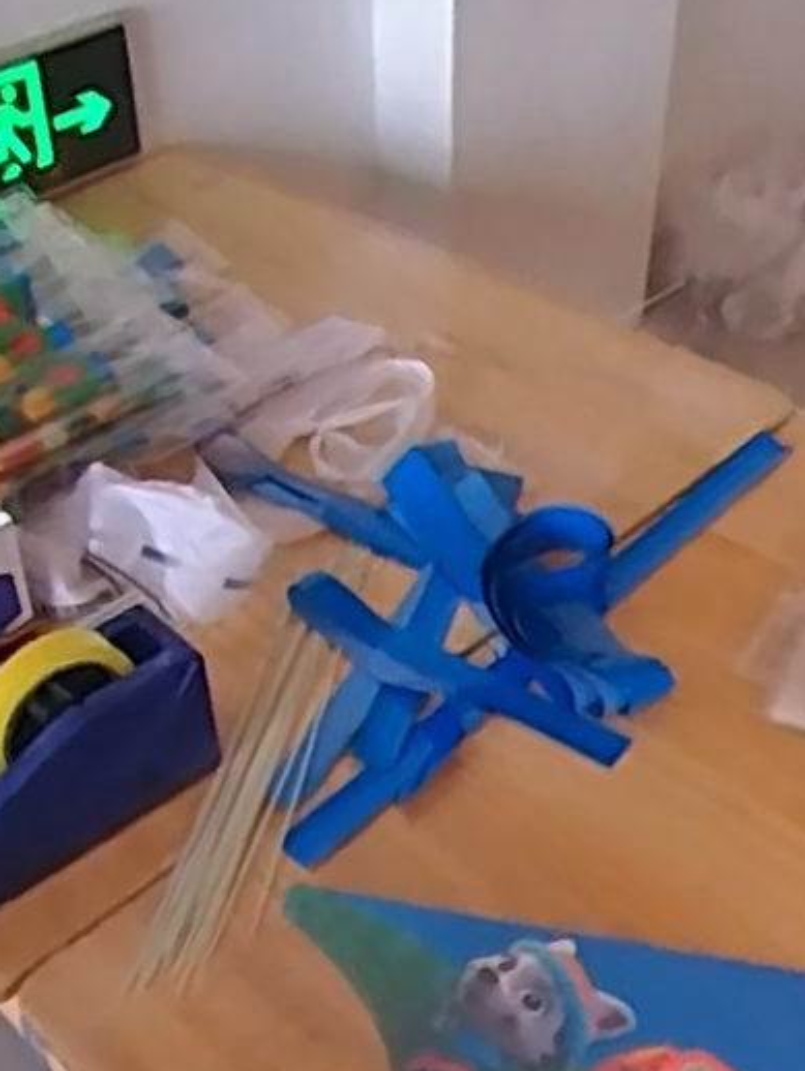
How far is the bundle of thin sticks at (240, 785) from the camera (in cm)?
88.0
